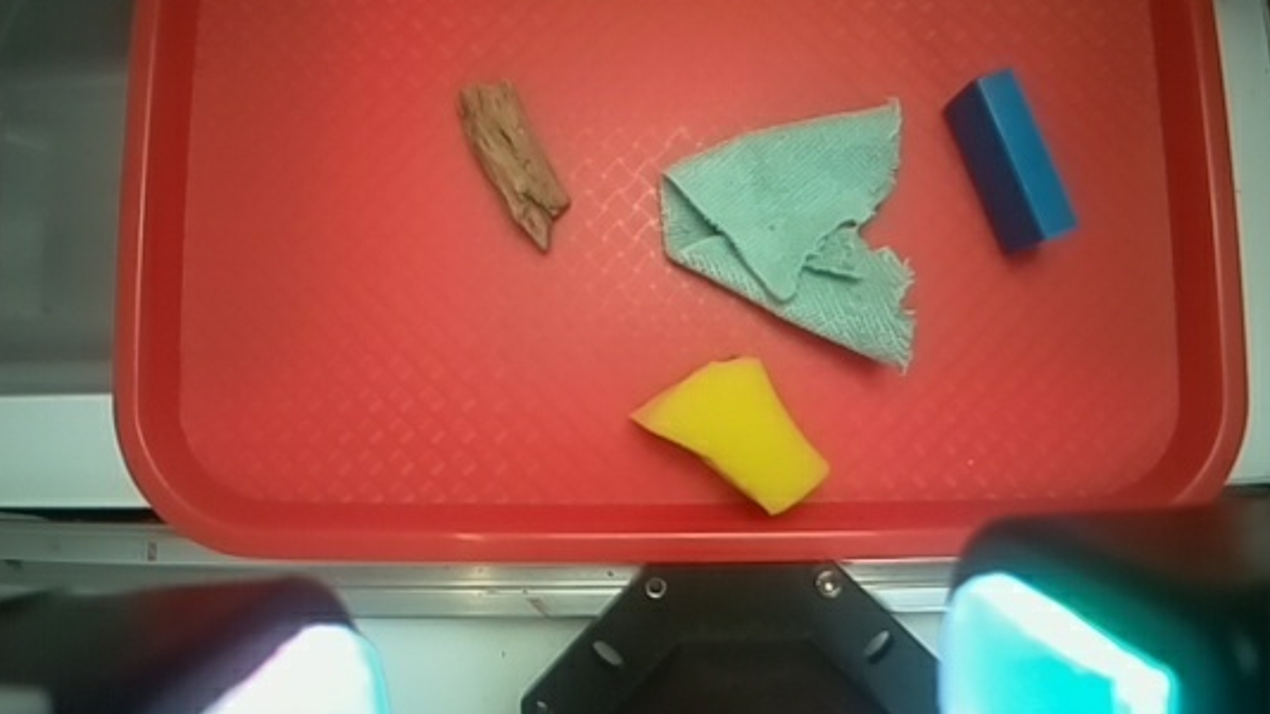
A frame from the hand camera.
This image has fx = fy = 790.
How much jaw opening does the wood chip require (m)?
0.022 m
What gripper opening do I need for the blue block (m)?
About 0.027 m across.
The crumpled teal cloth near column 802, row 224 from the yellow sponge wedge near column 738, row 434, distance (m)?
Roughly 0.078 m.
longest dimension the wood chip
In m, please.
0.063 m or so.
